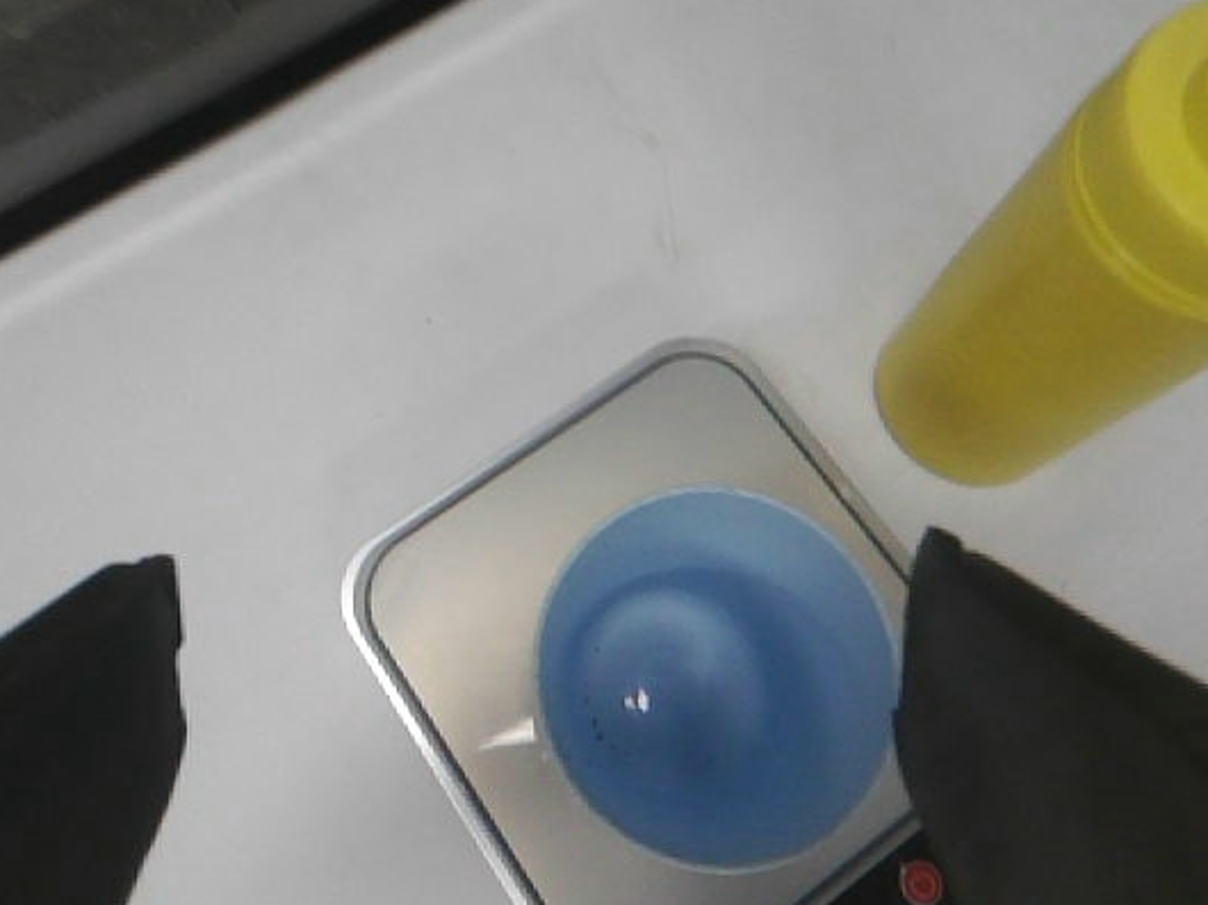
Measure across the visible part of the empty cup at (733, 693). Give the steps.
True size ≈ 7.3 cm
Endpoints: (585, 545), (851, 811)
Size in pixels = √((851 − 585)² + (811 − 545)²) = 376 px
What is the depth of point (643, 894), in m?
0.285
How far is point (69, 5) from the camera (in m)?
0.305
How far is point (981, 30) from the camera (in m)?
0.418
